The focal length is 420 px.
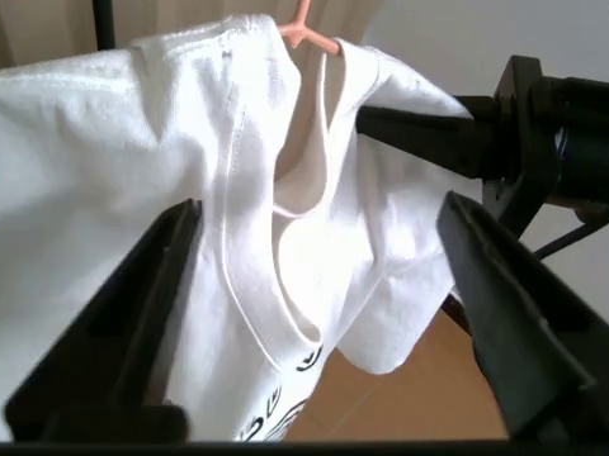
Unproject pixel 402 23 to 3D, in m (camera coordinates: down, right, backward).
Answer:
(-0.596, 0.283, -1.206)

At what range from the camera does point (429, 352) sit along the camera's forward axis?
56.36 inches

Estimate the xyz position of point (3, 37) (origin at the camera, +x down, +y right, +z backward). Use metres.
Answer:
(-0.286, -0.450, -0.595)

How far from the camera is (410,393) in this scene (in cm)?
132.2

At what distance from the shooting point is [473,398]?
135.9cm

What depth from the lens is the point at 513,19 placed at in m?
1.007

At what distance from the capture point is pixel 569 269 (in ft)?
3.852

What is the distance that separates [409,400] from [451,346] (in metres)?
0.277

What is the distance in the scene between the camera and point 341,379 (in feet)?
4.219

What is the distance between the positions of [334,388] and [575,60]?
106.4 cm

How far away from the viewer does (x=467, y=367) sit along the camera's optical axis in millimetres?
1422

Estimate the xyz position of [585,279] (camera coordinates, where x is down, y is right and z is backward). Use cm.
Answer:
(14.2, 77.1, -115.7)

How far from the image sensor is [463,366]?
1427mm

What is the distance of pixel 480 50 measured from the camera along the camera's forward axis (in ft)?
3.568
